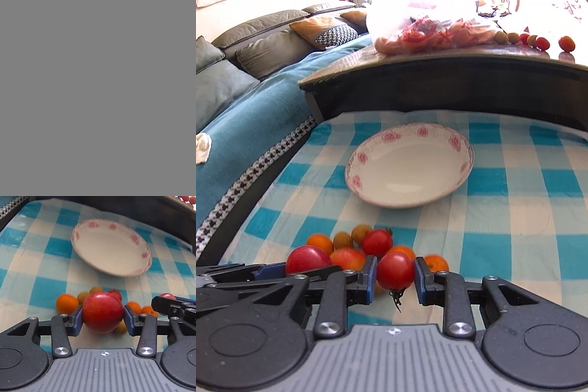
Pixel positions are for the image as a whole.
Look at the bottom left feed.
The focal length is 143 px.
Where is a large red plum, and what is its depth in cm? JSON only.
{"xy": [103, 312], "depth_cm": 12.9}
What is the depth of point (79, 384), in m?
0.042
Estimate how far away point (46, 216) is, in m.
0.338
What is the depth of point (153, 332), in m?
0.077
